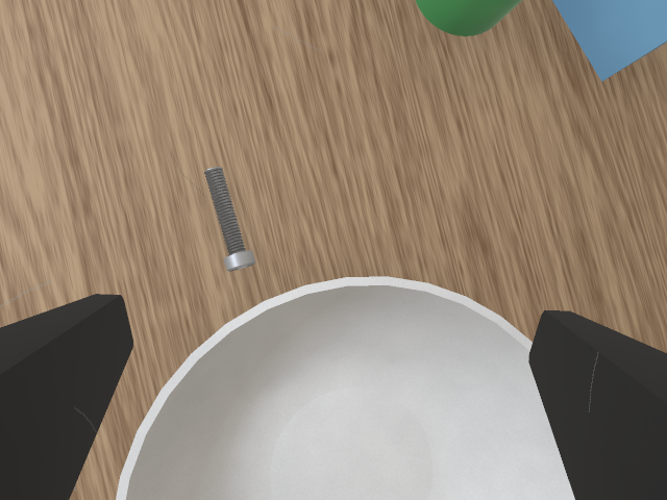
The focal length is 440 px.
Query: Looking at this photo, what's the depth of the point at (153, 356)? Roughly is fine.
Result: Roughly 18 cm.
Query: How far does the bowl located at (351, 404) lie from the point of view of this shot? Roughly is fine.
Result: 19 cm, roughly.
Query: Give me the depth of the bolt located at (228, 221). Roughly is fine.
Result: Roughly 18 cm from the viewpoint.
